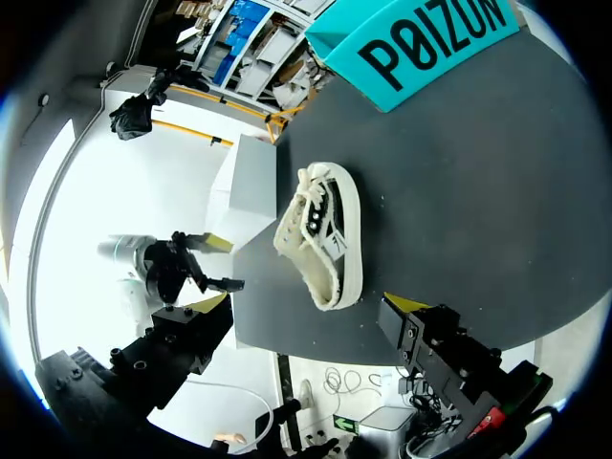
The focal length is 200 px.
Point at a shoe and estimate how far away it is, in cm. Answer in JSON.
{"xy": [317, 234], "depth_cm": 28.4}
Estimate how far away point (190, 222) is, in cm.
152.0
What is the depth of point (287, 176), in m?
0.560
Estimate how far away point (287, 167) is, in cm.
57.5
